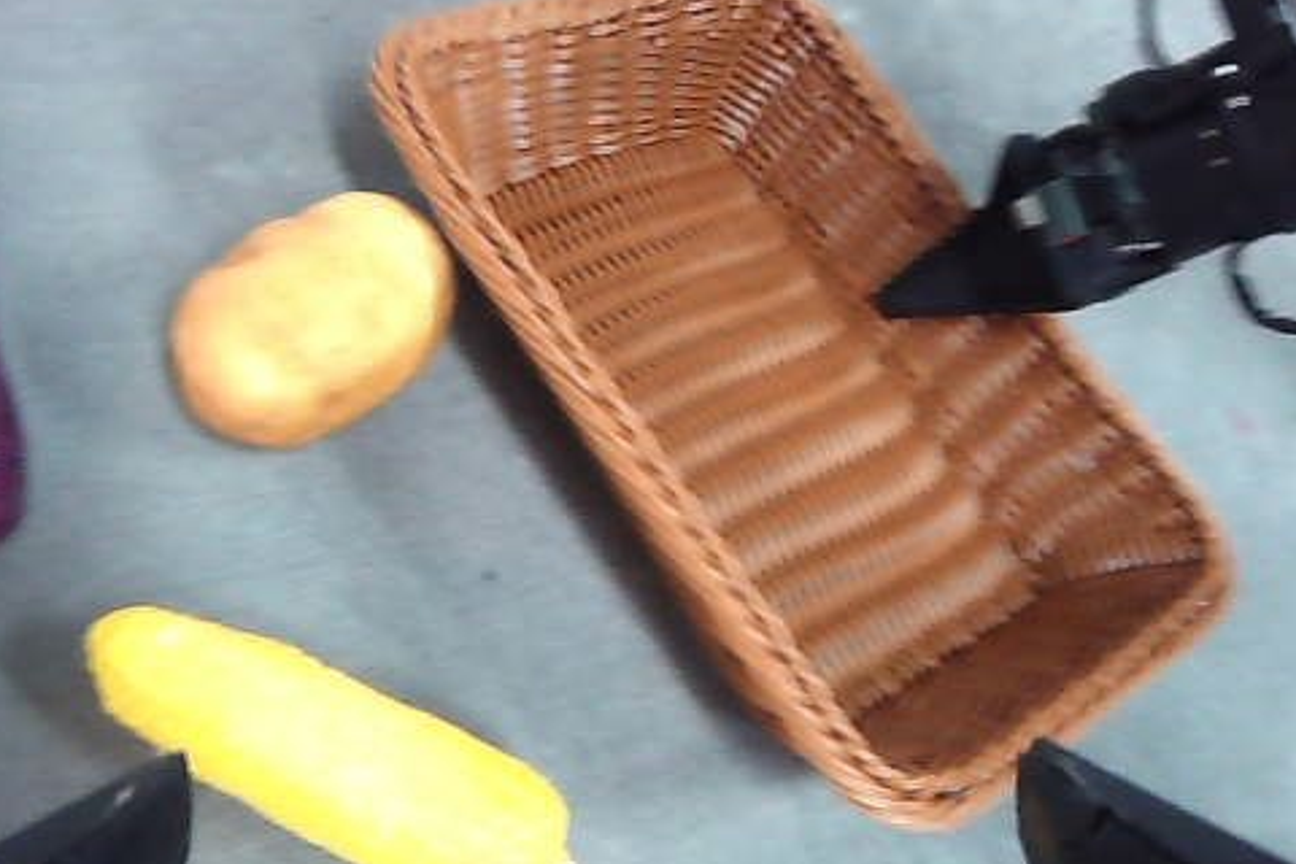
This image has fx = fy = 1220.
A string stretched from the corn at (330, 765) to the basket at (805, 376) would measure 251 millimeters.
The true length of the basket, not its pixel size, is 306 millimeters.
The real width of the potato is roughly 62 millimeters.
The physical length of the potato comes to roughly 94 millimeters.
